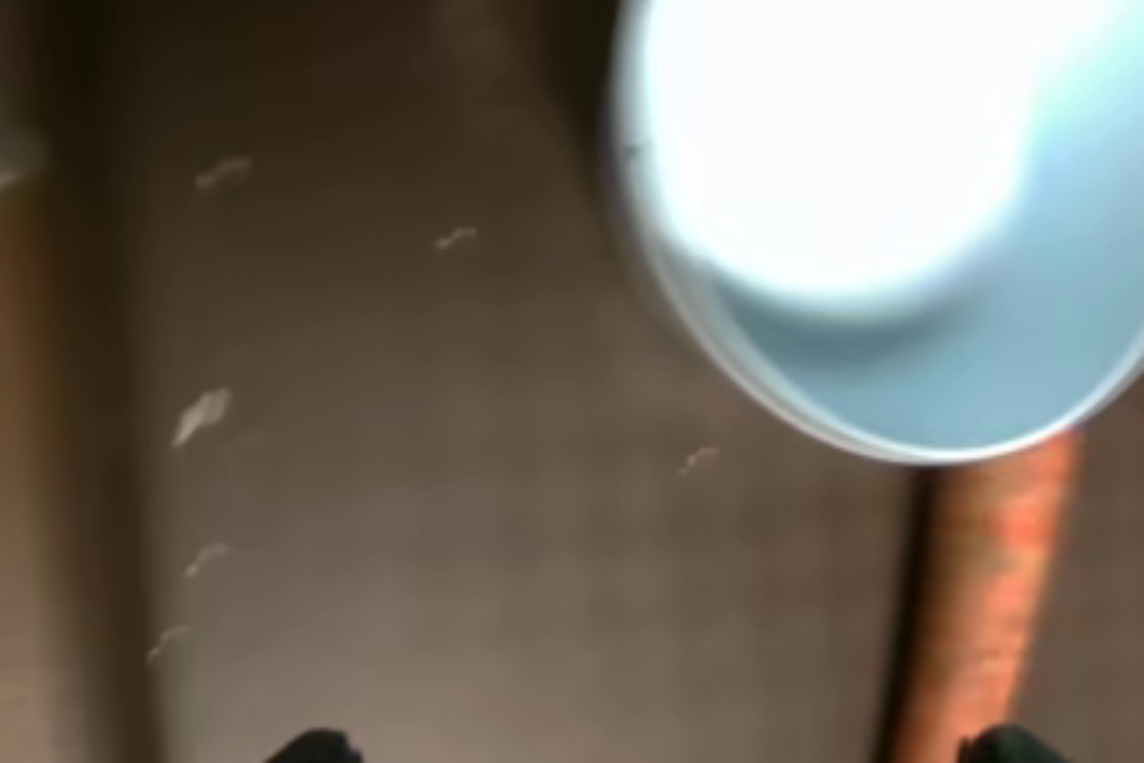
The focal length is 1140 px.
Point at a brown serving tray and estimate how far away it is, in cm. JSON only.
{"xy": [516, 561], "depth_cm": 22.3}
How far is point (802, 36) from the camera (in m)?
0.237
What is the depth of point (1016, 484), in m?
0.233
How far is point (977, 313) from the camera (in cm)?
24.2
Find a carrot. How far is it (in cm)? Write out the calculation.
Pixel: (998, 509)
Edge pixels: (909, 679), (1007, 703)
Size in the image = √((1007 − 909)² + (703 − 679)²) = 101 px
Real size ≈ 2.1 cm
Depth = focal length × real size ÷ size in the image = 1140 × 2.1 ÷ 101 = 23.7 cm
